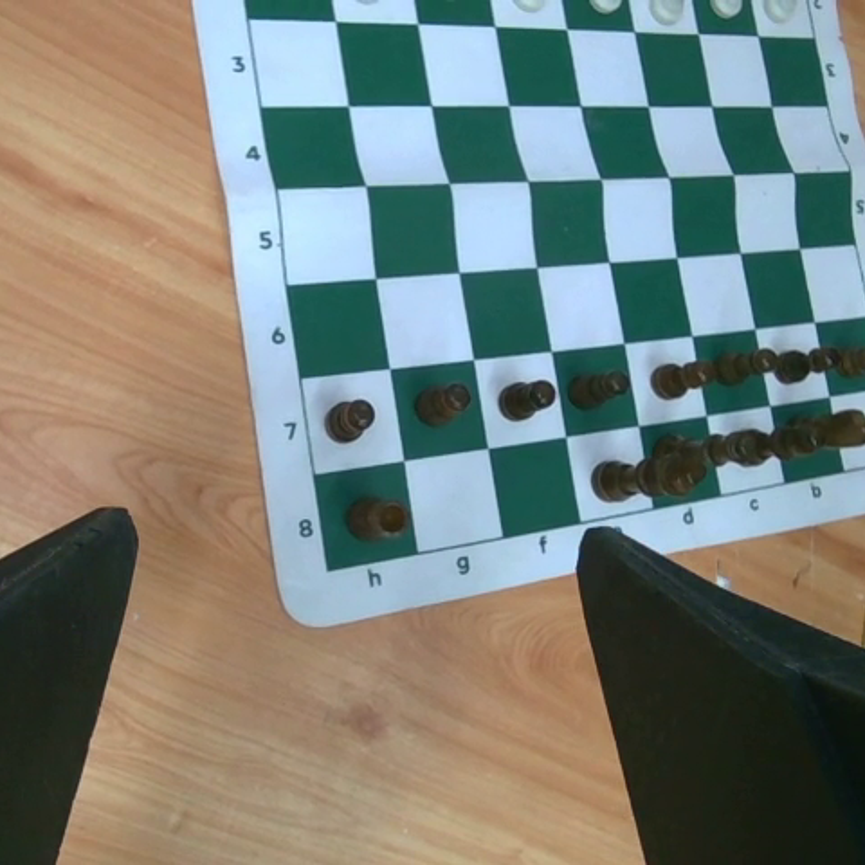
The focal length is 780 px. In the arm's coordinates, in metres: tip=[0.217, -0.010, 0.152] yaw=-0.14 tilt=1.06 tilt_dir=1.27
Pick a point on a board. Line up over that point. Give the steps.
Board: at (552, 188)
Going straight down, the gripper lands at: (244, 549)
Gap right in the image ≈ 0.126 m
Gap up in the image ≈ 0.160 m
Image right, in the arm's axes = (cos(yaw), sin(yaw)) = (cos(-0.14), sin(-0.14)) = (0.990, -0.140)
Image up, in the arm's axes = (-sin(yaw), cos(yaw)) = (0.140, 0.990)
Move = gap right * image right + gap up * image up = 0.126 * (0.990, -0.140) + 0.160 * (0.140, 0.990) = (0.147, 0.141) m
Target = tip + move = (0.217, -0.010) + (0.147, 0.141) = (0.364, 0.131) m
Length of the move = sqrt(0.147^2 + 0.141^2) = 0.204 m
Lined up before moving (within 0.02 m)? 0.204 >= 0.02, so no
